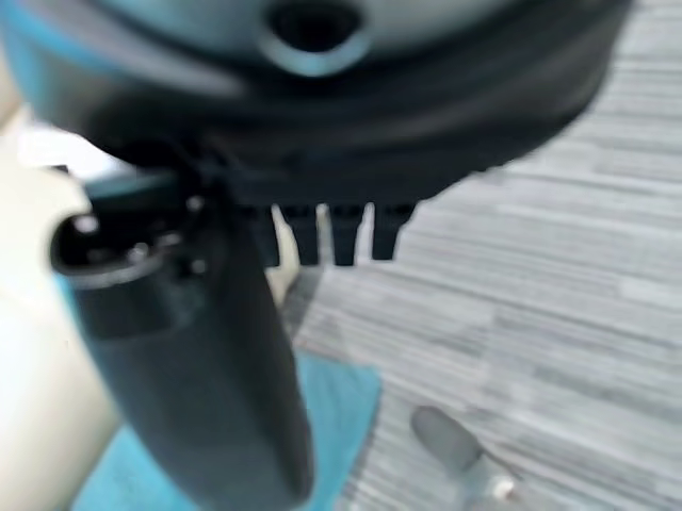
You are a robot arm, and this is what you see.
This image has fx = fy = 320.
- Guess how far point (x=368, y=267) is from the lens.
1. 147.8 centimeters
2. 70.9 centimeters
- 2
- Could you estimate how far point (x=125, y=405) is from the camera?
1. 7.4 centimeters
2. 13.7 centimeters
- 1
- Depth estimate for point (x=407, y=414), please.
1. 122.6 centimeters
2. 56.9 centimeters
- 2
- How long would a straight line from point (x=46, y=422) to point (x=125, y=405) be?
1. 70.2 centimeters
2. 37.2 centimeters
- 2
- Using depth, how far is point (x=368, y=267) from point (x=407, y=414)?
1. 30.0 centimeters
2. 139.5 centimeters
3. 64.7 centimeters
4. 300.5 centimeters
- 1
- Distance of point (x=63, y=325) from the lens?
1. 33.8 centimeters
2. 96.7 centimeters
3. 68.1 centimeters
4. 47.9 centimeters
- 1
